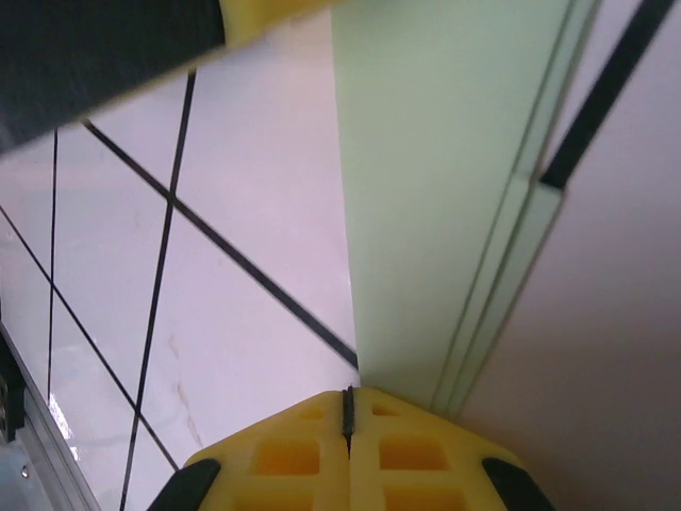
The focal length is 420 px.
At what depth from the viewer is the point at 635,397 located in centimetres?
6.2

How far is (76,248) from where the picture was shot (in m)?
0.20

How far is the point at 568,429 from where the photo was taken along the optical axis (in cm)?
6.8

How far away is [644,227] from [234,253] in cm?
9.4

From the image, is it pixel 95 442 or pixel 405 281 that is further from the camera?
pixel 95 442

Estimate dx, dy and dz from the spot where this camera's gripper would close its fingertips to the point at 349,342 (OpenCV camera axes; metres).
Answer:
(0.000, -0.016, 0.003)

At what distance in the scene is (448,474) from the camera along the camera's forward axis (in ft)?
0.20

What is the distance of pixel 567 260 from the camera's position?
65 mm

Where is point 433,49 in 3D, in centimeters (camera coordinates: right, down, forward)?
(1.6, -3.6, 7.2)

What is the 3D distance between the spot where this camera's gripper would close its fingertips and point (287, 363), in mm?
25

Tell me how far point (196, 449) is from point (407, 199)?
124 mm

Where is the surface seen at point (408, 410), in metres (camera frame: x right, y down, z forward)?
(0.013, 0.028, 0.079)

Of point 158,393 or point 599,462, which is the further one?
point 158,393

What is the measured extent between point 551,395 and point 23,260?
11.68 inches

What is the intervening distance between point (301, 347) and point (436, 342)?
0.128ft

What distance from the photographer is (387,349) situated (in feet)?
0.29

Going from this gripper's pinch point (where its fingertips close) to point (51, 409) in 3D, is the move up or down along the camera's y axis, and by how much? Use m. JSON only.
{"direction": "down", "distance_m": 0.061}

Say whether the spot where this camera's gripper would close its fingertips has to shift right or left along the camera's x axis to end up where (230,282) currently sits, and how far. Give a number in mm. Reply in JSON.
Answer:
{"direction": "left", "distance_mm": 34}

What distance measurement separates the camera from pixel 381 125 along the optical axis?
81mm

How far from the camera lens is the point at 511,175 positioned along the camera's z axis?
0.07 m

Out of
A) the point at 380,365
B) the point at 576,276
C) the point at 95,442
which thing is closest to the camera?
the point at 576,276

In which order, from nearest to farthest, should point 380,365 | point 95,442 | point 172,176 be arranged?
point 380,365, point 172,176, point 95,442

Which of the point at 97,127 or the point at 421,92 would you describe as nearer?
the point at 421,92

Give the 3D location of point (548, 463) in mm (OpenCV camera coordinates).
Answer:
(36, 35, 71)

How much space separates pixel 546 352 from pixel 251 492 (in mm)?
50

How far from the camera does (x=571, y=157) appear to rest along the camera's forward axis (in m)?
0.06

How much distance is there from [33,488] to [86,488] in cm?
12.7
